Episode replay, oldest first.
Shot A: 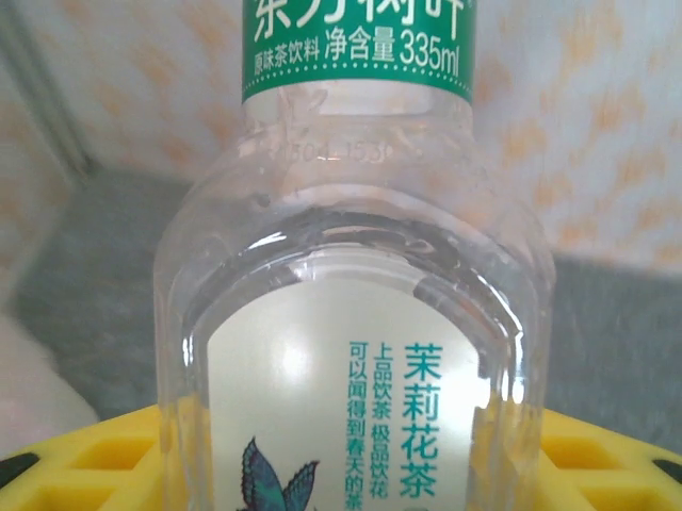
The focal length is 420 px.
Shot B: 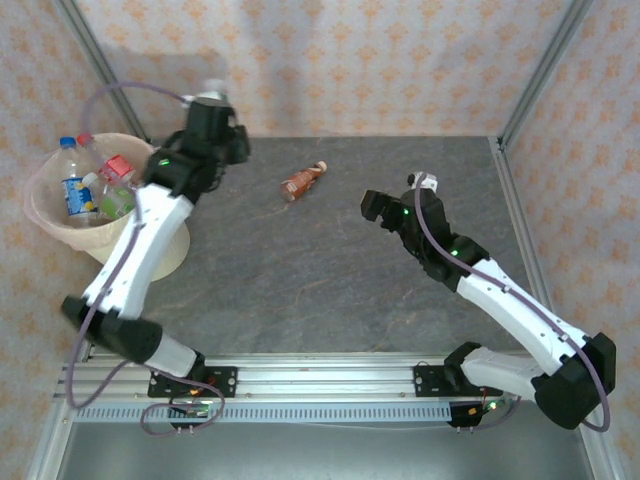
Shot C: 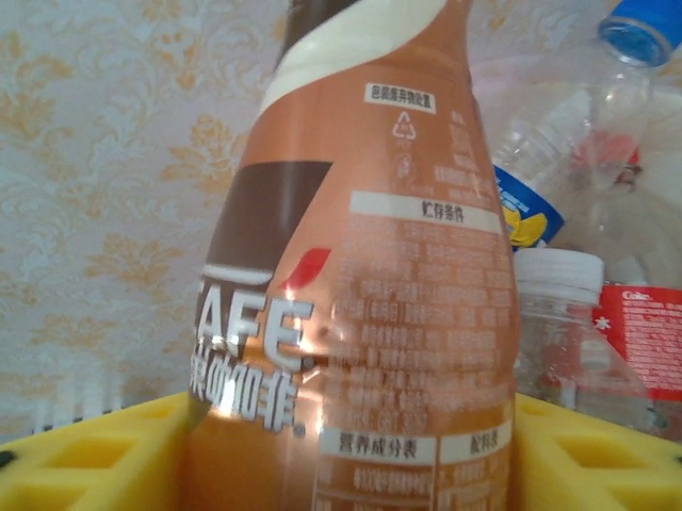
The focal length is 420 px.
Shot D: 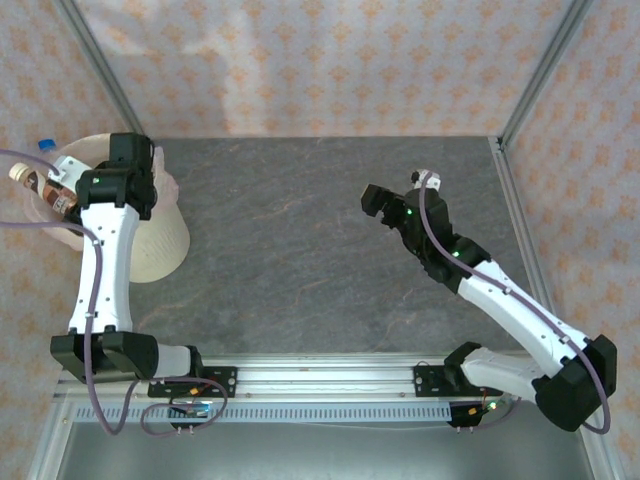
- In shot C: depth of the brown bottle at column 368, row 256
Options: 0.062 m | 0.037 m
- 0.062 m
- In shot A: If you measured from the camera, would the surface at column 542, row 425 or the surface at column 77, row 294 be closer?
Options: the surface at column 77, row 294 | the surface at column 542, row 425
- the surface at column 542, row 425
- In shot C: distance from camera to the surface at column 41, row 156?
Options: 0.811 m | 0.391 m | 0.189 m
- 0.189 m
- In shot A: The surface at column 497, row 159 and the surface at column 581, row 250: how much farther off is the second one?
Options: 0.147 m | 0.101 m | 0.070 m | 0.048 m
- 0.101 m
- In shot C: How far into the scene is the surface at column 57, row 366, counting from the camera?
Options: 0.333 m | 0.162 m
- 0.333 m
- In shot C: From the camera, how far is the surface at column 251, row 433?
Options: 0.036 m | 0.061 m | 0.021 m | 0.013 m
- 0.061 m
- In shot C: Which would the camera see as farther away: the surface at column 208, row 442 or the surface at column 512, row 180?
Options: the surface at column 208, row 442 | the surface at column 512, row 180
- the surface at column 512, row 180
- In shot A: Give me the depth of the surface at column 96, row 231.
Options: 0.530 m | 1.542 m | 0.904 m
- 0.530 m
